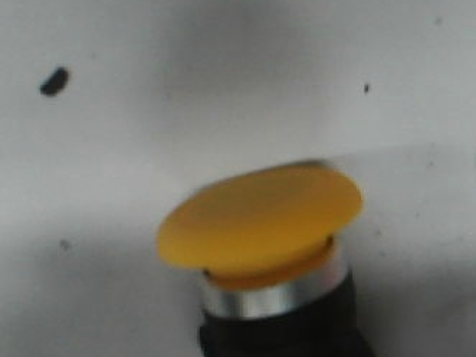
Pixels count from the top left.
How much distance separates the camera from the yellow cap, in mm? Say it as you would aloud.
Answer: One hundred seventeen millimetres
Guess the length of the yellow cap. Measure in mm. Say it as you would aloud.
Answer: Thirty-seven millimetres
